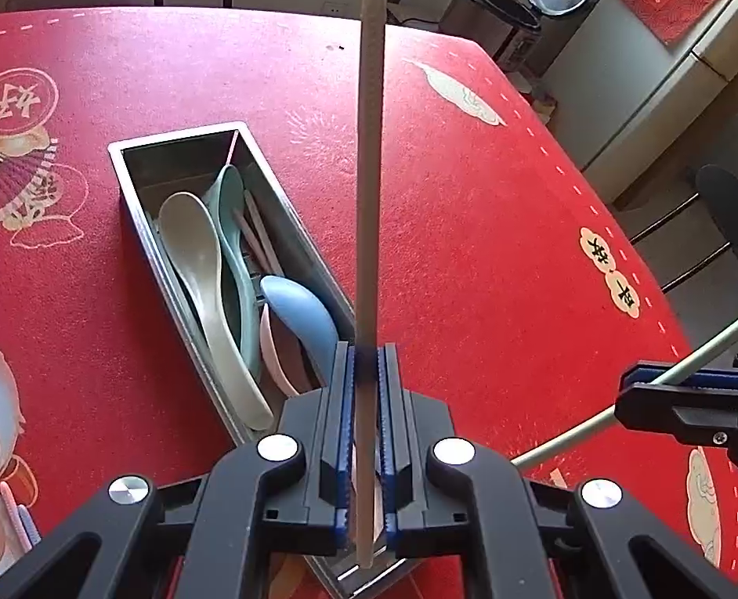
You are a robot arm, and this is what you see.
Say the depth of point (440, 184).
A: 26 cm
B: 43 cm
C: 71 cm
B
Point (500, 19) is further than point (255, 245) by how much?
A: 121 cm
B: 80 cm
B
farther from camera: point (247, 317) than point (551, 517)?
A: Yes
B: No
A
